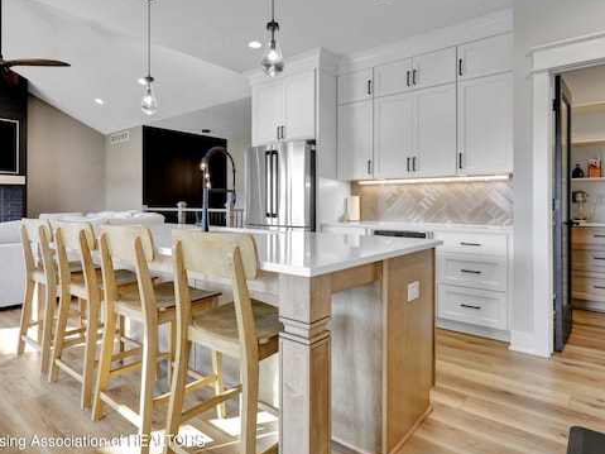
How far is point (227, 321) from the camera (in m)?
1.643
